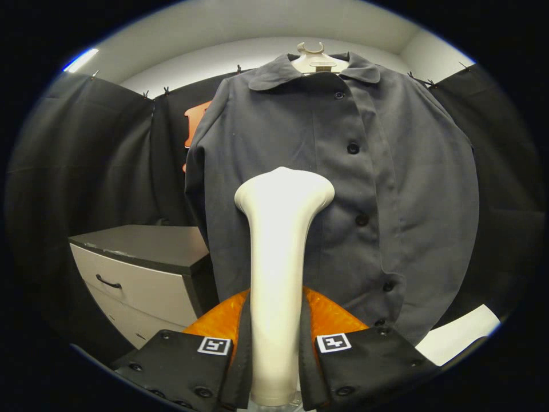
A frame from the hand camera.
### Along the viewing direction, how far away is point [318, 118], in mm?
217 mm

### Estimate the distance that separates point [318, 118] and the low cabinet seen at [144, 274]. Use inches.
15.3 in

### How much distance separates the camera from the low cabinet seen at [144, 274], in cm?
23.3 cm

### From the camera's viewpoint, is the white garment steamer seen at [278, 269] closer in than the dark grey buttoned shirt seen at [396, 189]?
Yes

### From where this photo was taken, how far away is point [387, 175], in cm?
19.6 cm

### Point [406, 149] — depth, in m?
0.194 m

